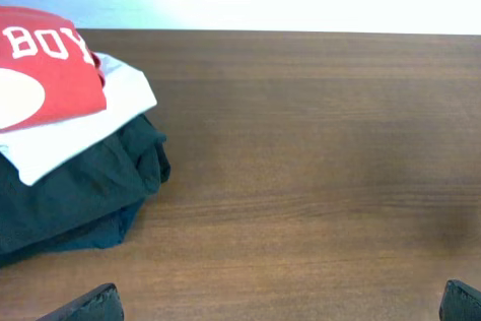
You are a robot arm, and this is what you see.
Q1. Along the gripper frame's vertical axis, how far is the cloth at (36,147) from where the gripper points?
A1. Down 2.5 centimeters

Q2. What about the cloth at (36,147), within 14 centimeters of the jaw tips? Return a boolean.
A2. False

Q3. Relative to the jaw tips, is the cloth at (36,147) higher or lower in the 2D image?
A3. Higher

